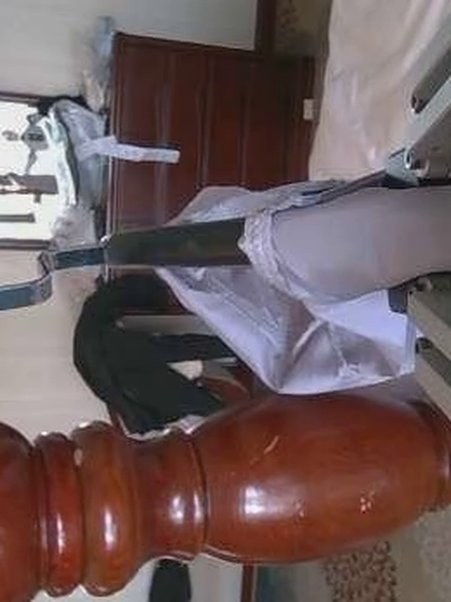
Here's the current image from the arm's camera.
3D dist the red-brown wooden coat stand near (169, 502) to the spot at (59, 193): 294 cm
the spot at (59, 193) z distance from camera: 309 cm
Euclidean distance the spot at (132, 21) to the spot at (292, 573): 270 cm
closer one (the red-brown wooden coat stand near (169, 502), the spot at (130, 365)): The red-brown wooden coat stand near (169, 502)
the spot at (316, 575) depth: 298 cm
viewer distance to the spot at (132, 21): 324 cm
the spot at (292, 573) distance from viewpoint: 317 cm
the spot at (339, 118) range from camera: 148 cm
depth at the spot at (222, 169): 299 cm
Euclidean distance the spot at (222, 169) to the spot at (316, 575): 181 cm
